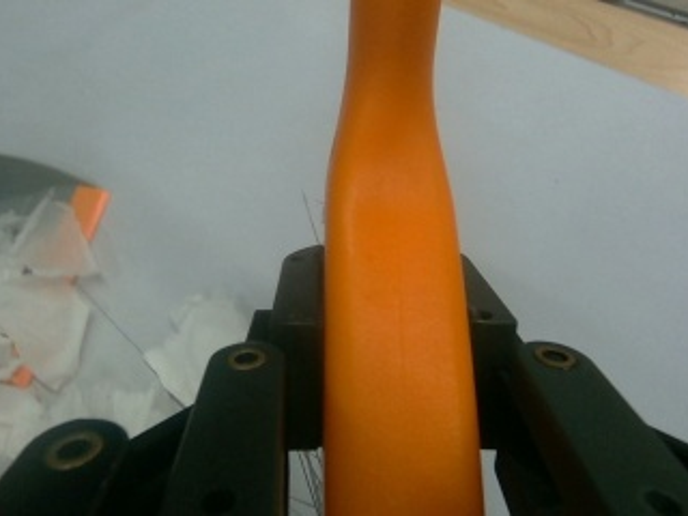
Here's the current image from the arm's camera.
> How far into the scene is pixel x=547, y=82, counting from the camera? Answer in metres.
About 0.284 metres
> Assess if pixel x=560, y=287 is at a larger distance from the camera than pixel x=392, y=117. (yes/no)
Yes
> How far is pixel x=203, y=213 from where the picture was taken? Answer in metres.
About 0.246 metres
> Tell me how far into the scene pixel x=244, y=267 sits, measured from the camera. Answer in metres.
About 0.228 metres
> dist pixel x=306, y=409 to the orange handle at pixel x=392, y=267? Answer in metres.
About 0.028 metres
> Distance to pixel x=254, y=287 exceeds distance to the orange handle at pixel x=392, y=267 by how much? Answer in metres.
About 0.142 metres
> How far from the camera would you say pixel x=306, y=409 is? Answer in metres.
About 0.078 metres
